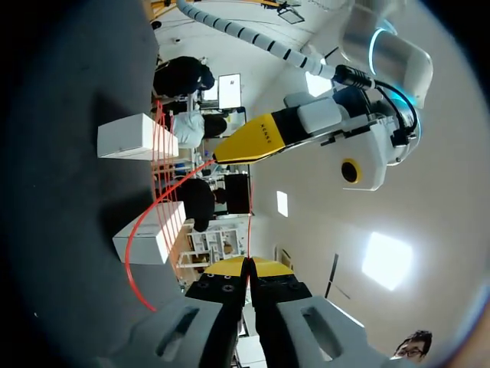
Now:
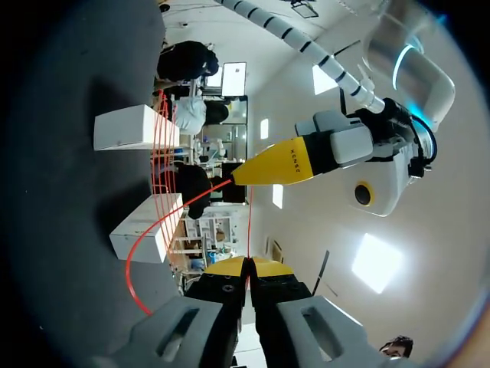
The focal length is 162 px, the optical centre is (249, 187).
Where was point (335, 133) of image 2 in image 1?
[302, 107]
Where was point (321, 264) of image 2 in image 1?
[331, 267]
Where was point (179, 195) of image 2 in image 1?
[181, 202]
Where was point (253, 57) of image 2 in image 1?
[246, 69]
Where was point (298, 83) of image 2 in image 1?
[293, 90]
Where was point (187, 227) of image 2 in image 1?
[194, 241]
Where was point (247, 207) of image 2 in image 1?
[253, 218]
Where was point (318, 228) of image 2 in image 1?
[325, 232]
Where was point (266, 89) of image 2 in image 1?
[263, 99]
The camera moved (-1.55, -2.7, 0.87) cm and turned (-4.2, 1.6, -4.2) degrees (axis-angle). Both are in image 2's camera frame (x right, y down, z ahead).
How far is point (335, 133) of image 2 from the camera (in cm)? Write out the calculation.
Match in image 1: (302, 107)
Lens distortion: too large to triangulate
Depth ~ 8.7 cm
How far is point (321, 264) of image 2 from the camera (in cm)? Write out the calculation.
Match in image 1: (331, 267)
Lens distortion: too large to triangulate
Depth ~ 230.1 cm
